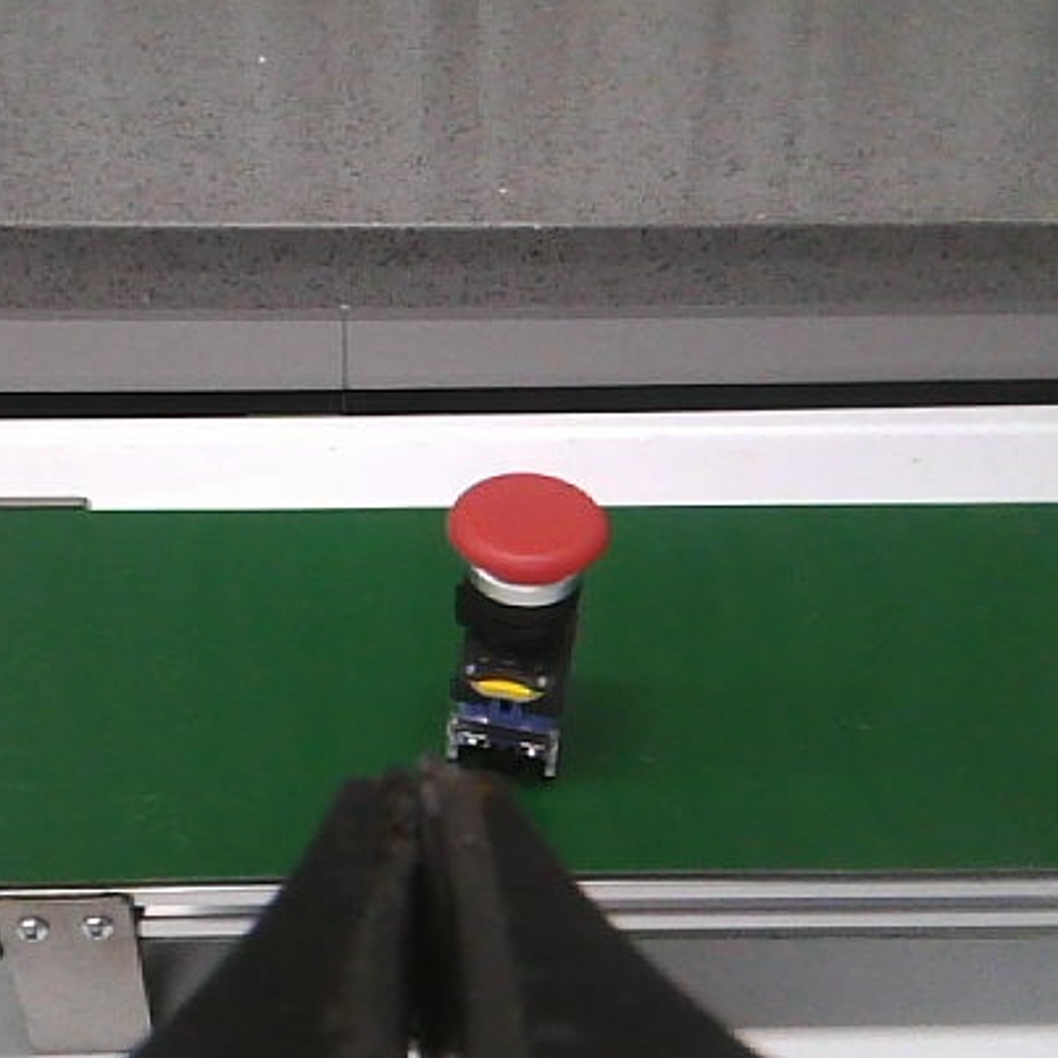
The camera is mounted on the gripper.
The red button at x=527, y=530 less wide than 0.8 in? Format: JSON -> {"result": false}
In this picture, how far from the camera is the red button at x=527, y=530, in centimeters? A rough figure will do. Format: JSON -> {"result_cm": 32}
